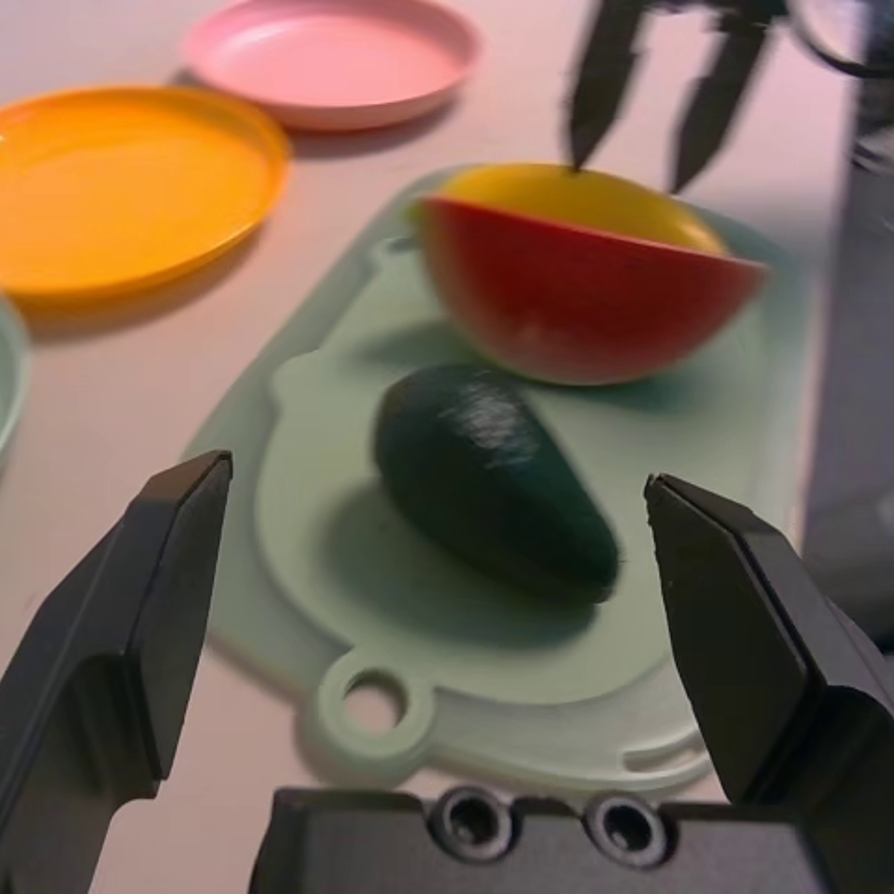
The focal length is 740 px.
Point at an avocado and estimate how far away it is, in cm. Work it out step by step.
Pixel: (472, 466)
Edges: (410, 376), (560, 601)
Span in pixels = √((560 - 410)² + (601 - 376)²) = 270 px
True span ≈ 7.6 cm
Distance from the camera = focal length · true span / span in pixels = 740 · 7.6 / 270 = 20.8 cm
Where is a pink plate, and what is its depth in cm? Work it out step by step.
Pixel: (323, 64)
Edges: (190, 65), (472, 65)
Span in pixels = 472 - 190 = 282 px
True span ≈ 17.6 cm
Distance from the camera = focal length · true span / span in pixels = 740 · 17.6 / 282 = 46.2 cm
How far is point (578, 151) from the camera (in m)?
0.32
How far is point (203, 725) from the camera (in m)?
0.20
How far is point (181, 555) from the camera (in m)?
0.10
